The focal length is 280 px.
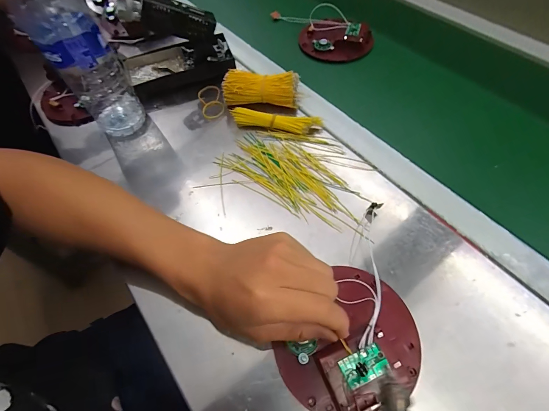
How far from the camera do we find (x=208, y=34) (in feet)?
1.370

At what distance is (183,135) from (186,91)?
7.1 centimetres

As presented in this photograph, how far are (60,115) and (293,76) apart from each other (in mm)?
365

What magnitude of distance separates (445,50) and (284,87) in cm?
53.0

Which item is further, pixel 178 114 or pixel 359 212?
pixel 178 114

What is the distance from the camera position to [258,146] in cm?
36.4

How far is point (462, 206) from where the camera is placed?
0.993ft

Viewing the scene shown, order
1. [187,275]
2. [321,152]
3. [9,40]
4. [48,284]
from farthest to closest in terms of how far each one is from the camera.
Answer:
[48,284] → [9,40] → [321,152] → [187,275]

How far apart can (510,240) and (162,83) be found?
481mm

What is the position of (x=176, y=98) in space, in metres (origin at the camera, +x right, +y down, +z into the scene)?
(-0.152, -0.166, 0.438)

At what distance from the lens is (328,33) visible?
46.0cm

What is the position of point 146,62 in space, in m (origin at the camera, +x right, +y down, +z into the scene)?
(-0.212, -0.236, 0.467)

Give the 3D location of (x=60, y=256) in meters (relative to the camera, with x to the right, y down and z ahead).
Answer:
(-0.684, 0.164, 0.899)

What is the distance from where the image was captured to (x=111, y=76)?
0.346 m

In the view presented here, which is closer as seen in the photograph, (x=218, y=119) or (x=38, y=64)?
(x=218, y=119)

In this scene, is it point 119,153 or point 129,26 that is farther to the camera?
point 129,26

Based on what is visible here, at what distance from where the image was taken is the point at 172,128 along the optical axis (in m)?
0.430

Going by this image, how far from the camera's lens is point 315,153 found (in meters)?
0.356

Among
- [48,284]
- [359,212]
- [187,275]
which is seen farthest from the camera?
[48,284]

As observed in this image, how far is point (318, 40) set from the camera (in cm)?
45.5

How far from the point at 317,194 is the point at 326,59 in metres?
0.257

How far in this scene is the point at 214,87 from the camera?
0.428 meters

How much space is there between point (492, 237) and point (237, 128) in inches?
12.77
